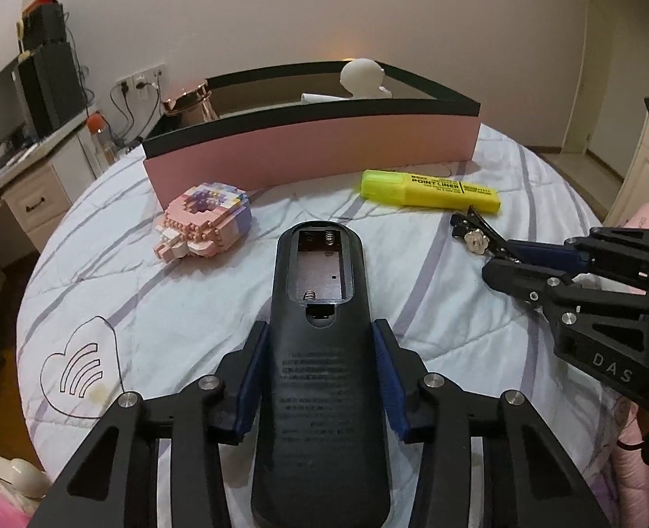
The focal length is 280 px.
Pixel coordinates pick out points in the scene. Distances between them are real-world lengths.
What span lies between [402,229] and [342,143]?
0.080m

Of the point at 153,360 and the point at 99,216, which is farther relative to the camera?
the point at 99,216

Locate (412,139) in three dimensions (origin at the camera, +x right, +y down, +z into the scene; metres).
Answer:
(0.071, -0.100, 0.204)

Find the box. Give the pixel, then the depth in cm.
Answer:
[311, 153], 19.3 cm

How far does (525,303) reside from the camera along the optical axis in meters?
0.122

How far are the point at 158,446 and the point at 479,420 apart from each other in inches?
3.83

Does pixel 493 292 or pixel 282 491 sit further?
pixel 493 292

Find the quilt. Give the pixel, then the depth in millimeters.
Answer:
(179, 304), 128 millimeters

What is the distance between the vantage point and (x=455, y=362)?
106mm

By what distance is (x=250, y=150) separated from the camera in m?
0.178

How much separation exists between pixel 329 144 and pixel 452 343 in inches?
6.07

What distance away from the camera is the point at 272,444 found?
0.245 ft

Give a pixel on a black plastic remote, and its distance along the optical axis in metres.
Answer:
(320,395), 0.087 metres

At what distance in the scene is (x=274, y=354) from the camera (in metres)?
0.098

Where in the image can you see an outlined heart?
(81,370)

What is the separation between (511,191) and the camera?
0.193m

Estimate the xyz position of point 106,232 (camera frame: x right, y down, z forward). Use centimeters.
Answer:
(-16.9, -2.3, 16.9)

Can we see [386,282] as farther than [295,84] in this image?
No

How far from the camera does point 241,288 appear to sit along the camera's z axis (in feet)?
0.446

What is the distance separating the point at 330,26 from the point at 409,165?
1.253m

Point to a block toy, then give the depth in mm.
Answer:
[204, 226], 139 mm

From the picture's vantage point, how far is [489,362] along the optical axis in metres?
0.104
